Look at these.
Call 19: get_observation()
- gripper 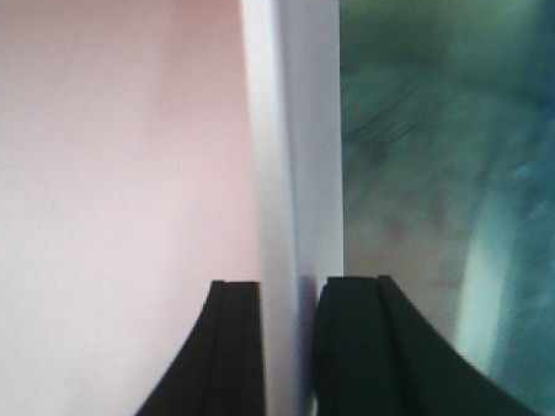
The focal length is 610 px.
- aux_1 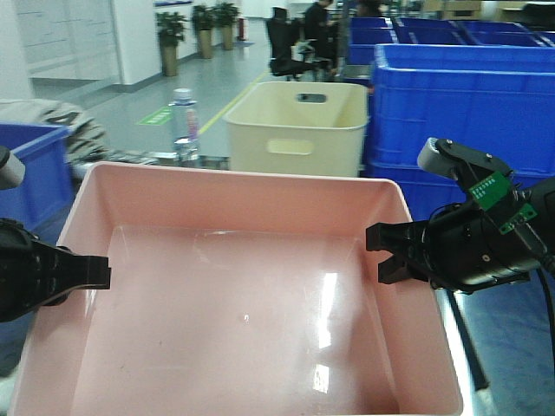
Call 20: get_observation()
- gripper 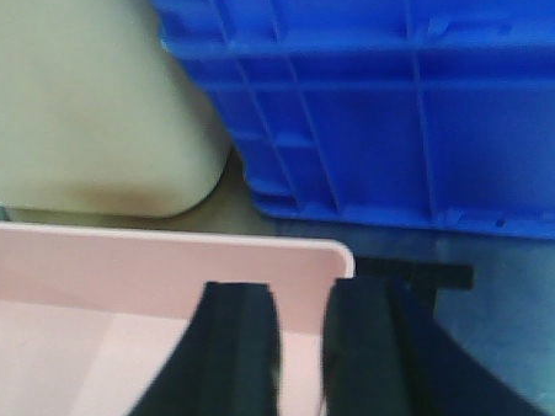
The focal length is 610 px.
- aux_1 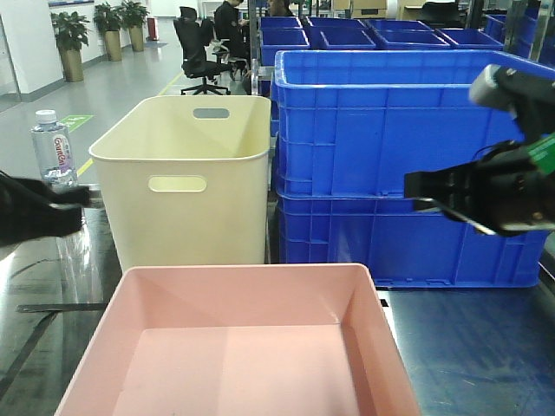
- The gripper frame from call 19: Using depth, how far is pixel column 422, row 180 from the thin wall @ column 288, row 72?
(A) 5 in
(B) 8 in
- B
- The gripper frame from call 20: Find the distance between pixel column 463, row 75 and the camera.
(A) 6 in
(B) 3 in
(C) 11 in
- C
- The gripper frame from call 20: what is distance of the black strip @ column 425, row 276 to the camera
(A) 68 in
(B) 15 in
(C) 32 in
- B
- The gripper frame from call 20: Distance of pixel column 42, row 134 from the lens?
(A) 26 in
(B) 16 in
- B
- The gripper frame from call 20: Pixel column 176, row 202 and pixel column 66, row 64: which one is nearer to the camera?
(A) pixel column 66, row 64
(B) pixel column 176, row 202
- A
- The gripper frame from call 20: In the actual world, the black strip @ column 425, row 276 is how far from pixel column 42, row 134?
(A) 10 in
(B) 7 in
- A
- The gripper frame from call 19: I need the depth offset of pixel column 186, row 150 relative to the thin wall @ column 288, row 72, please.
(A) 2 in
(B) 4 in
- B
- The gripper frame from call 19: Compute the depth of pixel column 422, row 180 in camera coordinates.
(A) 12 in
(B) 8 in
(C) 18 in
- A
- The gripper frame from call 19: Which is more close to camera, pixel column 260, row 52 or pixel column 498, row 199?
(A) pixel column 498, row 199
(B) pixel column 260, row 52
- B
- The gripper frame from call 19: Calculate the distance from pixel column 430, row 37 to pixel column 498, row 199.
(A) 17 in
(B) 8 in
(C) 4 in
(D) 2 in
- C
